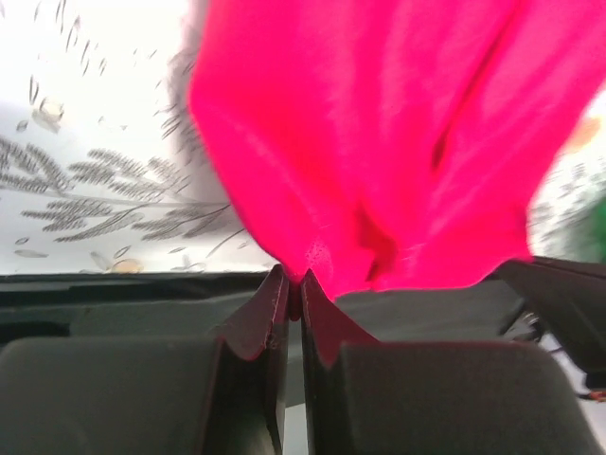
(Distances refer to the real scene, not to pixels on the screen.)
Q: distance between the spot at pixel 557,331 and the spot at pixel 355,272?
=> Approximately 14.6 centimeters.
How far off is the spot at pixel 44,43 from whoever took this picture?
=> Approximately 9.8 centimeters.
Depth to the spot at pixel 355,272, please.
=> Approximately 19.0 centimeters.
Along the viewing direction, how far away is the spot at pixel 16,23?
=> Approximately 9.4 centimeters.
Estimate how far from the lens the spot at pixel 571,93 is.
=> Approximately 20.1 centimeters.
